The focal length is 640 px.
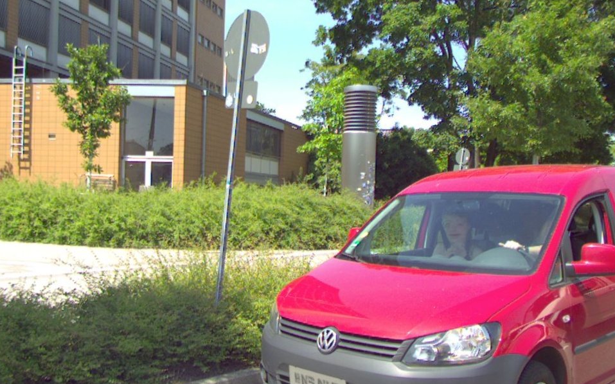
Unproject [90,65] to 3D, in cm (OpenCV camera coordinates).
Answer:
(-582, -327, 1646)

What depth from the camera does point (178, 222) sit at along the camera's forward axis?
14560mm

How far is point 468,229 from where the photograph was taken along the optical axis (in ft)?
18.6

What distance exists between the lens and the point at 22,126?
22626 mm

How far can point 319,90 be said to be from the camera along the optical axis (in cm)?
2274

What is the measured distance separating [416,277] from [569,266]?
92 cm

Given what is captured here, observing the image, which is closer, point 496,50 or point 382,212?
point 382,212

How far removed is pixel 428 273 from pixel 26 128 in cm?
2208

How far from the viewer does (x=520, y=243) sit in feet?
17.1

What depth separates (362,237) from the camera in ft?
16.8

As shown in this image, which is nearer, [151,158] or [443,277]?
[443,277]

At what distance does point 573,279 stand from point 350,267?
52.4 inches

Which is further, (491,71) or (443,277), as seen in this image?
(491,71)

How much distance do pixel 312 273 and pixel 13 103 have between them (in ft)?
71.7

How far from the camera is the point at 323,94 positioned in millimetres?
23046

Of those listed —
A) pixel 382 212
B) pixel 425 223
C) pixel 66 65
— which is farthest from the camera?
pixel 66 65

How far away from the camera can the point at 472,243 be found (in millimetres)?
5732

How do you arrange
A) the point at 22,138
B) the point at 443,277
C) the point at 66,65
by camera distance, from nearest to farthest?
the point at 443,277 < the point at 66,65 < the point at 22,138

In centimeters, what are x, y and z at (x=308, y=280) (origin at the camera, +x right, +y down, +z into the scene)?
(0, 58, 439)

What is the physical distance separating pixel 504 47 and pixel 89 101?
411 inches

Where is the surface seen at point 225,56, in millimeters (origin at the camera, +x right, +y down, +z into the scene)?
(-762, -1209, 5877)

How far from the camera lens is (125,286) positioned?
18.7ft

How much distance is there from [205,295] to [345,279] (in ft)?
6.57
